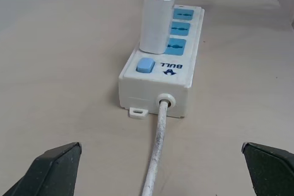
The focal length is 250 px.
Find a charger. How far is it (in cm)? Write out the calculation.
Location: (157, 17)
Endpoints: (142, 16), (171, 21)
Size in the image = √((171 - 142)² + (21 - 16)²) = 29 px
Actual size ≈ 2.3 cm
Distance = focal length × actual size / size in the image = 250 × 2.3 / 29 = 19.8 cm
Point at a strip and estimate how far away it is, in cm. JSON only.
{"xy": [157, 84], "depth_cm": 18.4}
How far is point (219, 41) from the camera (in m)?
0.299
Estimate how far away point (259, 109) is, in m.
0.211
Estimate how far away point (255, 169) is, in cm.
9.3
